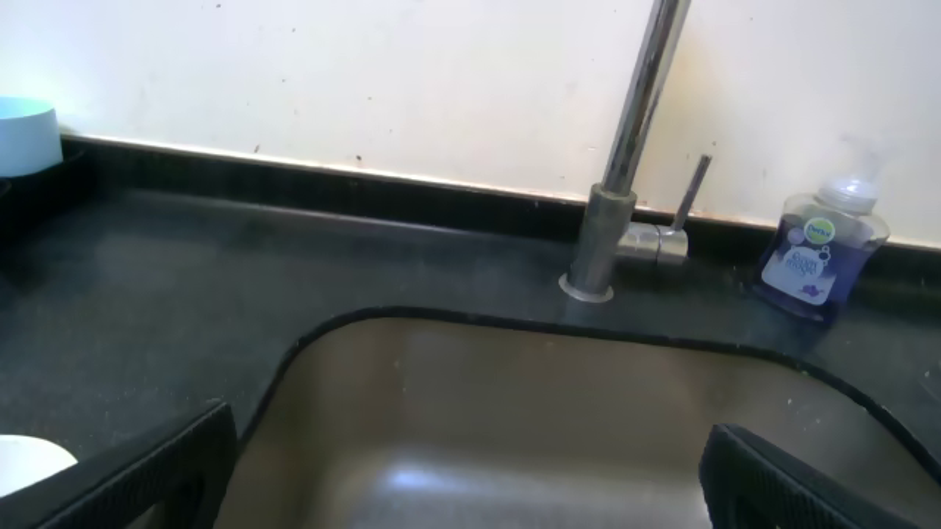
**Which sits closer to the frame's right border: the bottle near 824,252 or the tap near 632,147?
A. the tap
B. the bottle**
B

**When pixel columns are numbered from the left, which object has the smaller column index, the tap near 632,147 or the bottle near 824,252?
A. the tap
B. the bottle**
A

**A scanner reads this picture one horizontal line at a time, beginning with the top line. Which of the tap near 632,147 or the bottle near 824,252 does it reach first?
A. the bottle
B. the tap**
B

